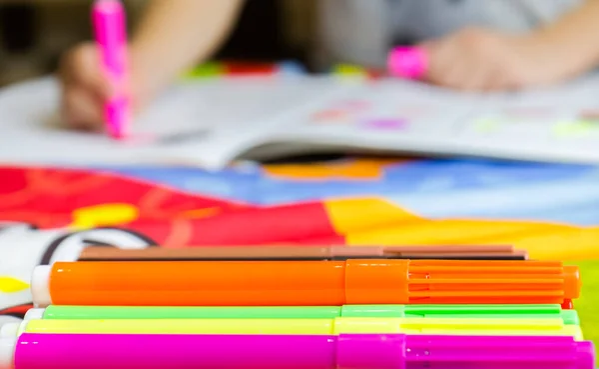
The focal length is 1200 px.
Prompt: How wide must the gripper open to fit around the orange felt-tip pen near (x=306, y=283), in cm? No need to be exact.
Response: 1 cm

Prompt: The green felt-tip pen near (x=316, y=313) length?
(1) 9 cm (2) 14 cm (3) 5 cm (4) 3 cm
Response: (2)

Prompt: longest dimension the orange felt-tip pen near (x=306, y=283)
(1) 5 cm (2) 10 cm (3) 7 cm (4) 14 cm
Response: (4)

